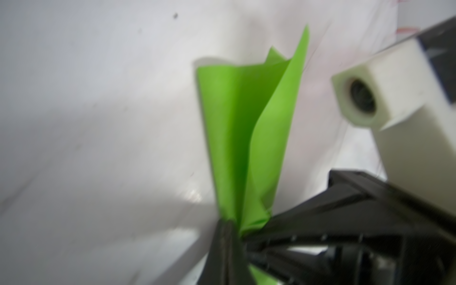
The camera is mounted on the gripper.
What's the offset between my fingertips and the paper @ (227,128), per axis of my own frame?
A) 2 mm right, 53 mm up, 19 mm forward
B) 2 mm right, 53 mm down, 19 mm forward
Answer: A
